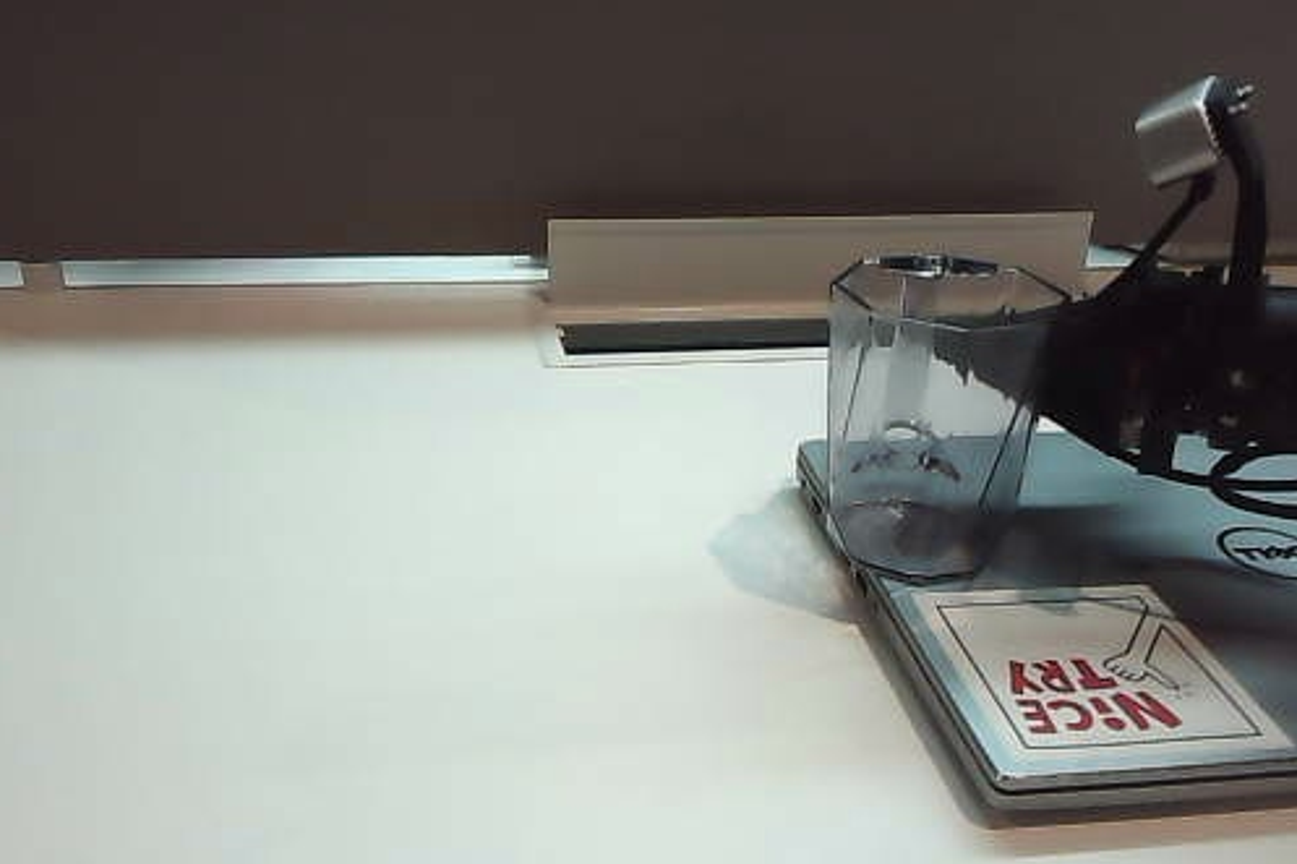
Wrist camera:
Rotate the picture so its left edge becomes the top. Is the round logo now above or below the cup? Below.
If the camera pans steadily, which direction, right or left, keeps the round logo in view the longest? Right.
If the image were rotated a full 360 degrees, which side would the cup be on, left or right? Right.
